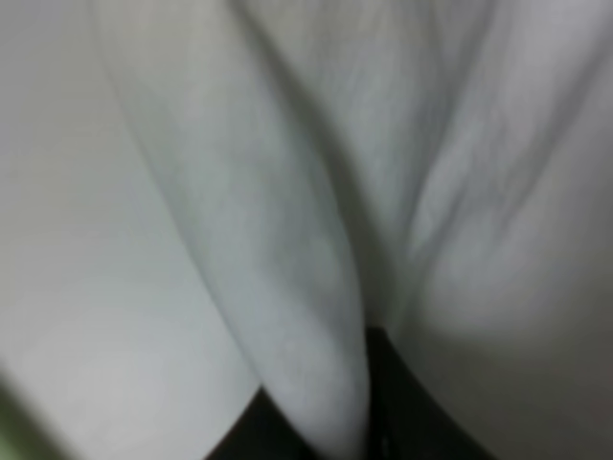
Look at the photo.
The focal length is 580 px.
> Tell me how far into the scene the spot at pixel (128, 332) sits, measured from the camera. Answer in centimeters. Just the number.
15.7
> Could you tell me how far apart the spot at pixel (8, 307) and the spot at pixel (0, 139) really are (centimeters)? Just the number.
4.8
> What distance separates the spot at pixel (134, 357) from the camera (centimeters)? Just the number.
15.7
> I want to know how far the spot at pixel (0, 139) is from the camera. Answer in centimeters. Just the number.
16.7
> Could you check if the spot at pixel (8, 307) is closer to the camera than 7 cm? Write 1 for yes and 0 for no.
0
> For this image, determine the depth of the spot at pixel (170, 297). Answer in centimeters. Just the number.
15.7
